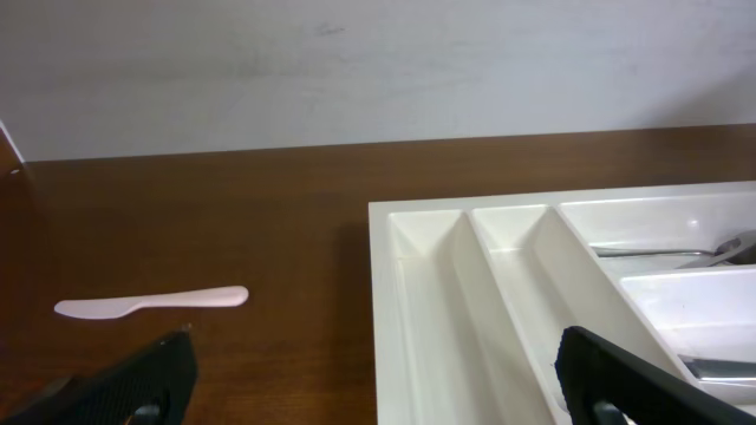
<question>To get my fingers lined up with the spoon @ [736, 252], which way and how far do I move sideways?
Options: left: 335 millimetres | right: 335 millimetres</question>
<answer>right: 335 millimetres</answer>
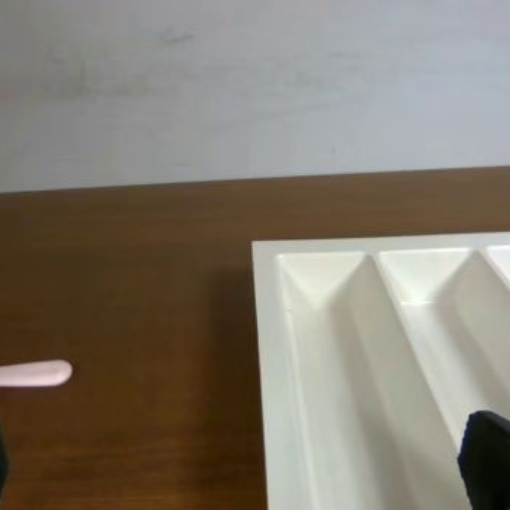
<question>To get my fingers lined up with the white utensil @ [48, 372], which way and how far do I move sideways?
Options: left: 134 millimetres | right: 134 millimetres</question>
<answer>left: 134 millimetres</answer>
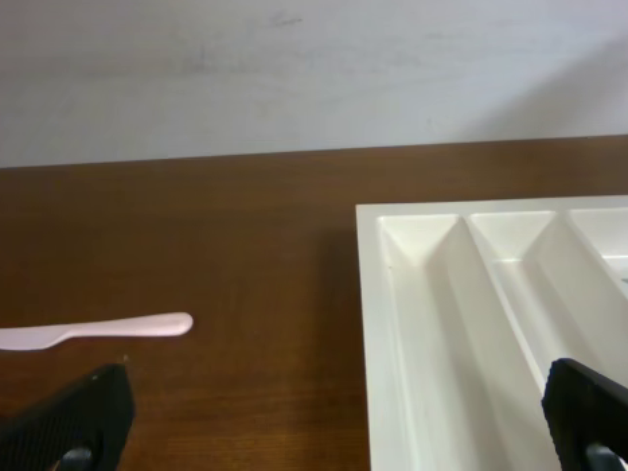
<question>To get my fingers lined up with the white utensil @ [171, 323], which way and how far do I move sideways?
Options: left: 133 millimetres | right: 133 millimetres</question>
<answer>left: 133 millimetres</answer>
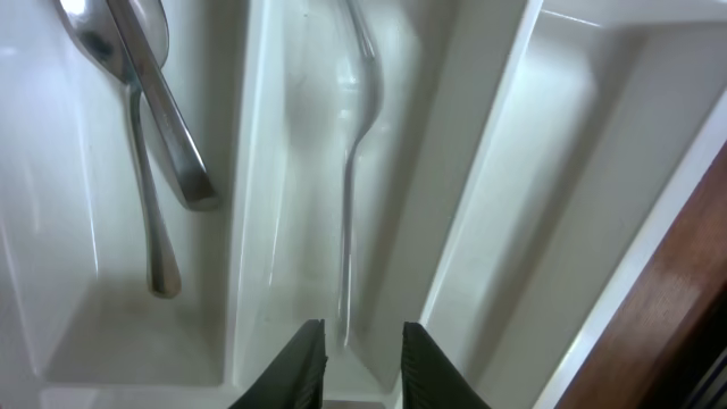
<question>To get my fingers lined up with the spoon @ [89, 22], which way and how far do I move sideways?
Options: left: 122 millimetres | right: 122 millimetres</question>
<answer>left: 122 millimetres</answer>
